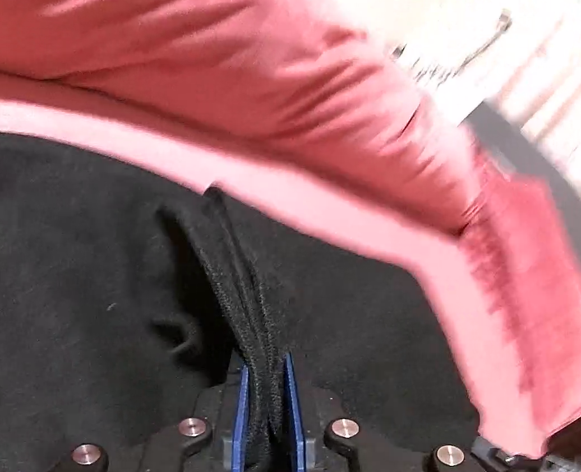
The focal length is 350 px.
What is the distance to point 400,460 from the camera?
0.206 feet

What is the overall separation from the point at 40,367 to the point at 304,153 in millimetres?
393

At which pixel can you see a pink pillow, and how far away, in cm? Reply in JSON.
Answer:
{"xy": [134, 18], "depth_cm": 24.4}

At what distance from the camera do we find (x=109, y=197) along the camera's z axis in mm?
192

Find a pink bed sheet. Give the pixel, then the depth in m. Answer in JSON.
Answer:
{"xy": [324, 209], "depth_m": 0.452}

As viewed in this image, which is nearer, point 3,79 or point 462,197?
point 3,79

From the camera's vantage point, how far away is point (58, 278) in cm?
14.8

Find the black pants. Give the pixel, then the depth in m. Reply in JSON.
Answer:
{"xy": [5, 265], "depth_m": 0.133}

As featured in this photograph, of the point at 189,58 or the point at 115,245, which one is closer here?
the point at 115,245

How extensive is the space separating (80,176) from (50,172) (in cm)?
2.1

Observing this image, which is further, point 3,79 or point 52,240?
point 3,79

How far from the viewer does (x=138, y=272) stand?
174 mm

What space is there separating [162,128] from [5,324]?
27.1 cm

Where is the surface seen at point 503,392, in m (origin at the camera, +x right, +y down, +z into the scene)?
(0.401, 0.275, 0.502)

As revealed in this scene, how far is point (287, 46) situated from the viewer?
0.340 metres

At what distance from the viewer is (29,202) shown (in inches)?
6.29

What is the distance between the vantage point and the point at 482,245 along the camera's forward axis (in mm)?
719

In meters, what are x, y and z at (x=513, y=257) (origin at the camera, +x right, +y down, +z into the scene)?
(0.514, 0.038, 0.674)

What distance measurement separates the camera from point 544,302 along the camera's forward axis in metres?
0.616

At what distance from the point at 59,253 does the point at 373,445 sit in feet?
0.571
